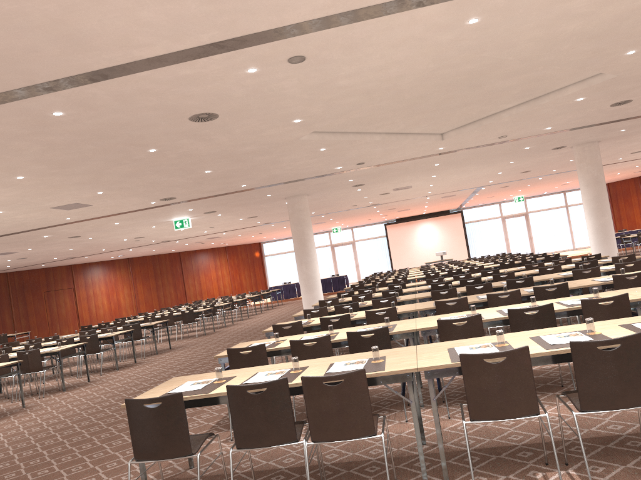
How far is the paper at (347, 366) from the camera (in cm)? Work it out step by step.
Endpoints: (326, 372), (368, 359)
Actual size ~ 34.8 cm
Apparent size = sqrt((368 - 326)**2 + (372 - 359)**2) = 44 px
Focal length ~ 560 px
Distance from the camera = focal length * actual size / apparent size = 560 * 34.8 / 44 = 442.9 cm
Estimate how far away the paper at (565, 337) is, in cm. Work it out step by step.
Endpoints: (539, 336), (592, 339)
Actual size ~ 38.8 cm
Apparent size = sqrt((592 - 539)**2 + (339 - 336)**2) = 53 px
Distance from the camera = focal length * actual size / apparent size = 560 * 38.8 / 53 = 410.0 cm
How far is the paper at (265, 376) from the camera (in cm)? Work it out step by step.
Endpoints: (242, 383), (289, 370)
Actual size ~ 40.0 cm
Apparent size = sqrt((289 - 242)**2 + (383 - 370)**2) = 49 px
Distance from the camera = focal length * actual size / apparent size = 560 * 40.0 / 49 = 457.1 cm
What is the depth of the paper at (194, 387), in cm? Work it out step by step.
Endpoints: (167, 392), (215, 379)
Actual size ~ 41.4 cm
Apparent size = sqrt((215 - 167)**2 + (392 - 379)**2) = 50 px
Distance from the camera = focal length * actual size / apparent size = 560 * 41.4 / 50 = 463.7 cm
